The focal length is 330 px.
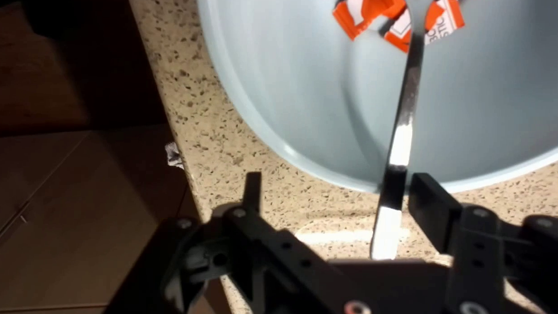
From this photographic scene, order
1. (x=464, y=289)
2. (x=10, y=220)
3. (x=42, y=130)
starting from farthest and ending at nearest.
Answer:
(x=42, y=130) > (x=10, y=220) > (x=464, y=289)

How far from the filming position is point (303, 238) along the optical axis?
0.989ft

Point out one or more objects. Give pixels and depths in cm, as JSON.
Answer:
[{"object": "metal spoon", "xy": [407, 106], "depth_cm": 14.9}]

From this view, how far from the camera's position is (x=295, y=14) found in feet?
0.558

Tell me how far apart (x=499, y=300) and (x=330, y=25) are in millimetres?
154

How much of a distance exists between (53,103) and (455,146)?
4.313ft

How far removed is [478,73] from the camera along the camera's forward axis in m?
0.182

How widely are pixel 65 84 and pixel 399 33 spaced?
1215 mm

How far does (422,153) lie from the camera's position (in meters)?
0.168

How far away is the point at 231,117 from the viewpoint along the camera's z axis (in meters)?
0.229

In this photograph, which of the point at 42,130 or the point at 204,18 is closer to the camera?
the point at 204,18

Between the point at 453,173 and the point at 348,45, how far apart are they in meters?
0.090

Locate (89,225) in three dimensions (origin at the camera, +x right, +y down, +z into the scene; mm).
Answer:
(-421, 152, 732)

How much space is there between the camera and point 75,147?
40.58 inches

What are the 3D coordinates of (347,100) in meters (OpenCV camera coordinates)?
(0.037, -0.031, 0.180)

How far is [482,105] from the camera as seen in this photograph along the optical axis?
17.5 centimetres

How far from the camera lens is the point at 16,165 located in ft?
3.193

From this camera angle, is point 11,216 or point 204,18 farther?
point 11,216
